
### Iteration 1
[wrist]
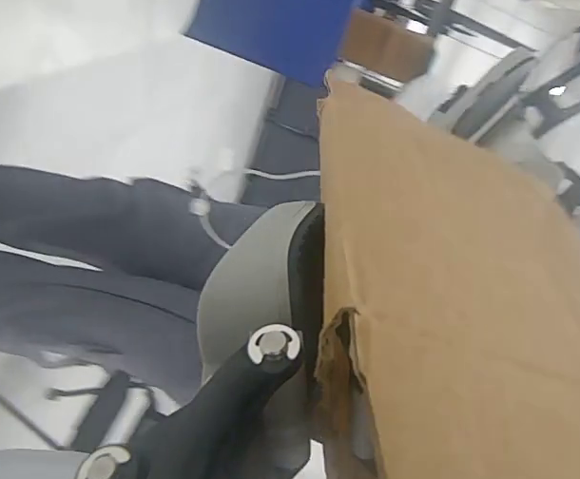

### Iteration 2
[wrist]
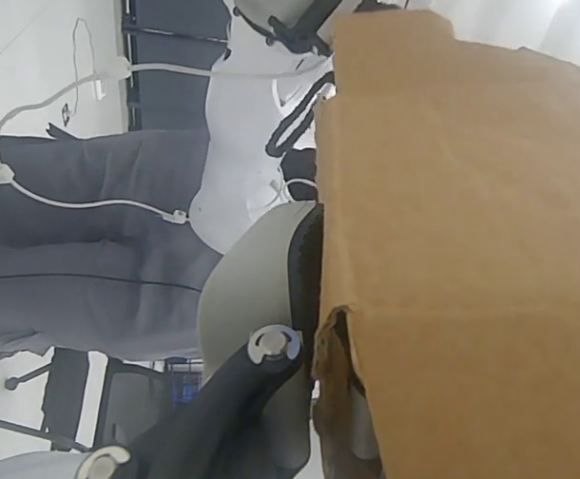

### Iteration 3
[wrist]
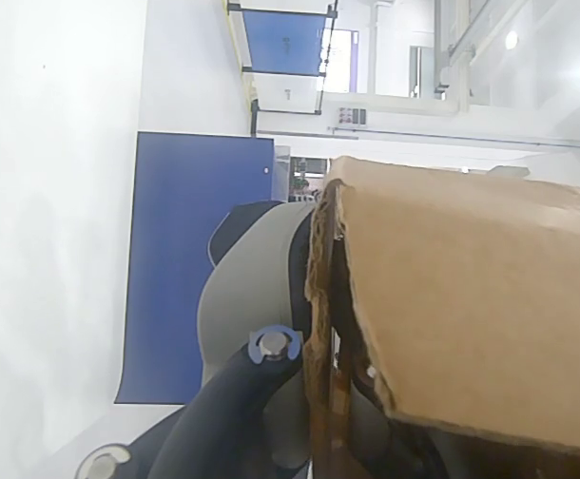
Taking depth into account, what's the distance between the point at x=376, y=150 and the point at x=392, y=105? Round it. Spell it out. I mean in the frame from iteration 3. sixty-two centimetres
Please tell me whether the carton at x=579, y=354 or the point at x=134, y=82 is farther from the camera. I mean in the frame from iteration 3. the point at x=134, y=82
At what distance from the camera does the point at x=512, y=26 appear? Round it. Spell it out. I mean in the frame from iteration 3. five hundred thirty-two centimetres
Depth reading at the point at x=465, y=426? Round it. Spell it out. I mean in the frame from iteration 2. six centimetres
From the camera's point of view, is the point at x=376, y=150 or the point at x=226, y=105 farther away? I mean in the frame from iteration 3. the point at x=376, y=150
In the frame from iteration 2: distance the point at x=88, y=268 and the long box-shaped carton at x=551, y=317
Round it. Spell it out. eighty-four centimetres
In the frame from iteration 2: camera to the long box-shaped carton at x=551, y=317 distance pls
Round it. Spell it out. seven centimetres
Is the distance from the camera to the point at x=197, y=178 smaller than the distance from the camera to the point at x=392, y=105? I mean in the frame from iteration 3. yes
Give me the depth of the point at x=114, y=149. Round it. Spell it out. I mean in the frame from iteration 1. one hundred ninety-eight centimetres
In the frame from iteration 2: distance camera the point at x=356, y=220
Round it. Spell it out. nine centimetres
